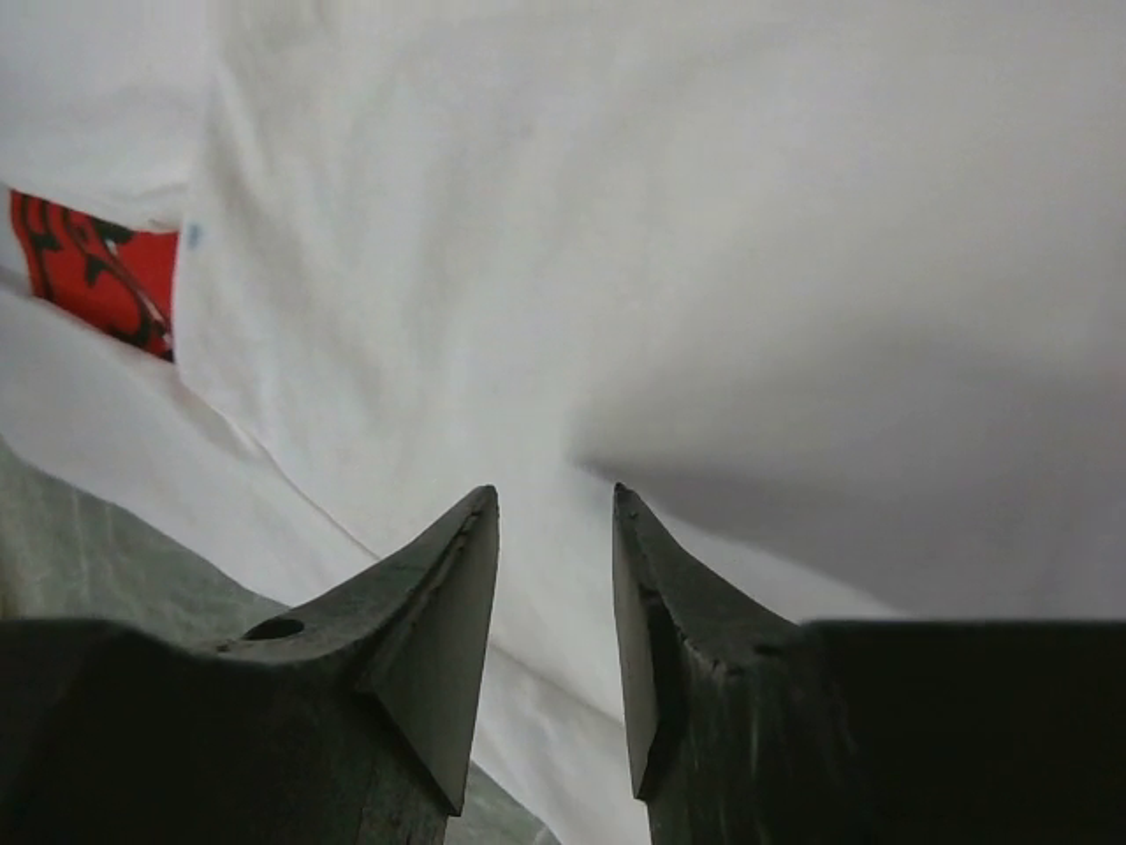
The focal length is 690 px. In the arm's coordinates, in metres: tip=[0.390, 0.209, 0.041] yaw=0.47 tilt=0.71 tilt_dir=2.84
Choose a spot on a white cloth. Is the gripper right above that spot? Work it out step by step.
White cloth: at (776, 264)
Going straight down, the gripper lands at: (609, 461)
Gap right in the image: about 0.035 m
Gap up in the image: about 0.052 m
Image right, in the arm's axes = (cos(yaw), sin(yaw)) = (cos(0.47), sin(0.47)) = (0.892, 0.453)
Image up, in the arm's axes = (-sin(yaw), cos(yaw)) = (-0.453, 0.892)
Move = gap right * image right + gap up * image up = 0.035 * (0.892, 0.453) + 0.052 * (-0.453, 0.892) = (0.008, 0.062) m
Goal = tip + move = (0.390, 0.209) + (0.008, 0.062) = (0.398, 0.271) m
Length of the move = sqrt(0.008^2 + 0.062^2) = 0.063 m
Lined up (within 0.02 m)? 0.063 >= 0.02, so no
